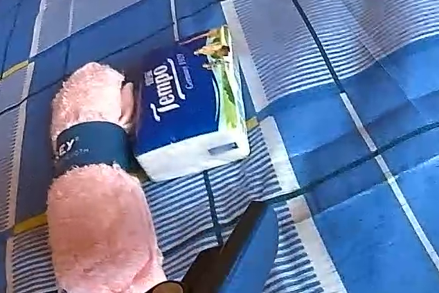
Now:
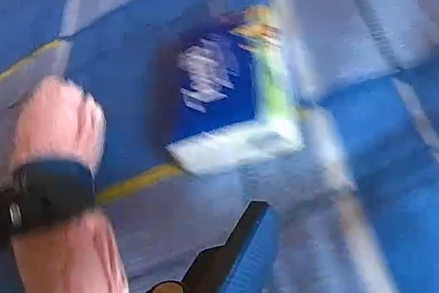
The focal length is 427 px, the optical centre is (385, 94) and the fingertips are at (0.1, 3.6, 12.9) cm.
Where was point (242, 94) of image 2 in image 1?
[204, 108]
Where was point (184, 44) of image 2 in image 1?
[151, 63]
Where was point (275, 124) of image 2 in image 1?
[232, 134]
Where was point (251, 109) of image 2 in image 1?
[213, 122]
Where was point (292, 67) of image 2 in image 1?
[243, 82]
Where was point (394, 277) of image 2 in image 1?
[342, 268]
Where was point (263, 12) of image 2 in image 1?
[223, 33]
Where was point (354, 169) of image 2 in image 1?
[302, 173]
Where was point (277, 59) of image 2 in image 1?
[233, 75]
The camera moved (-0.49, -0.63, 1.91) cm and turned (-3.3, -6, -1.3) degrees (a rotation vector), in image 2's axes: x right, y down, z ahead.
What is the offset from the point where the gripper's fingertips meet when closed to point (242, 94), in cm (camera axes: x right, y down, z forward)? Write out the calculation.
Same point in image 1: (204, 108)
Lens distortion: large, but it has little effect on this depth
With the camera's turn undone = (204, 108) rotated by (3.3, 6, 1.3) degrees = (255, 80)
Disparity in y = 80 - 94 = -14 px
Pixels from centre = 80 - 94 = -14 px
Depth = (focal length * move down - pixels from centre * move ahead) / disparity = (427 * (-0.63) - (-14) * 1.91) / (-14) = (-269.01 - (-26.74)) / (-14) = -242.27 / (-14) = 17.3 cm
Right of the camera ≈ -6.0 cm
Down from the camera ≈ 0.0 cm
Offset = (right, down, depth) - fingertips = (-6.0, 0.0, 17.3) - (0.1, 3.6, 12.9) = (-6.1, -3.6, 4.4) cm
Between the fingers? no
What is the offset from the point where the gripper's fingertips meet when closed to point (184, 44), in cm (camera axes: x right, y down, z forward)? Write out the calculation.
Same point in image 1: (151, 63)
Lens distortion: too large to triangulate
Depth ≈ 19.2 cm
Right of the camera ≈ -9.9 cm
Down from the camera ≈ -2.4 cm
Offset = (right, down, depth) - fingertips = (-9.9, -2.4, 19.2) - (0.1, 3.6, 12.9) = (-10.0, -6.0, 6.3) cm
Between the fingers? no
